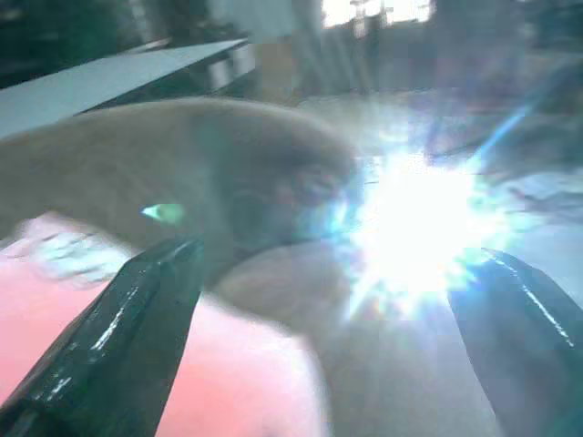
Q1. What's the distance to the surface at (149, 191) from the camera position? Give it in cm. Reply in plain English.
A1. Estimated at 62.3 centimetres.

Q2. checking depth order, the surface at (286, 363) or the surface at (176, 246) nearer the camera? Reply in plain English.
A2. I'd say the surface at (176, 246).

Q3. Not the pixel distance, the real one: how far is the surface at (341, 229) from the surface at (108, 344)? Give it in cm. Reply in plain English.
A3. 74.9 centimetres or so.

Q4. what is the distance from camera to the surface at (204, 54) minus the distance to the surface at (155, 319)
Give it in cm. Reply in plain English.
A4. It's 94.0 centimetres deeper.

